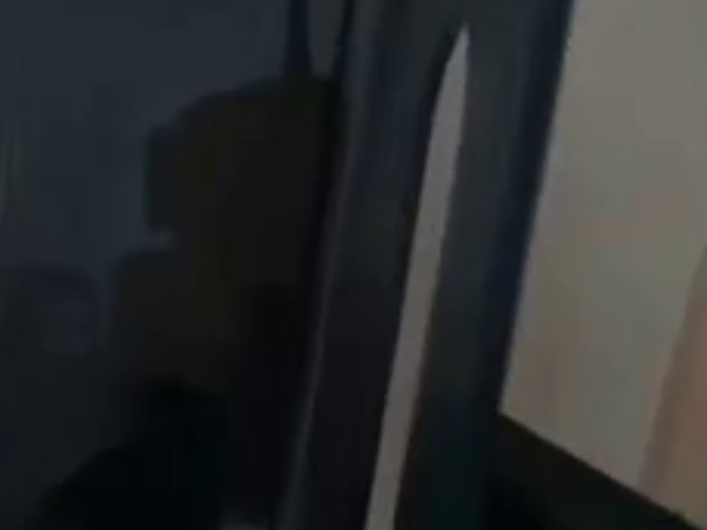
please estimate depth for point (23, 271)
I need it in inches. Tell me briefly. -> The distance from the camera to point (23, 271) is 5.1 in.
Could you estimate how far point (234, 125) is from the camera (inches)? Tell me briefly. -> Point (234, 125) has a depth from the camera of 5.1 in.
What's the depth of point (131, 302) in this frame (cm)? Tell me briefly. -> Looking through the camera, point (131, 302) is about 13.1 cm away.
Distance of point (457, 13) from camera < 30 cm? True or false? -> true
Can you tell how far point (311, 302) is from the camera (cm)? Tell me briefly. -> The distance between the lens and point (311, 302) is 13.2 cm.
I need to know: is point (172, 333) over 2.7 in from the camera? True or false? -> true
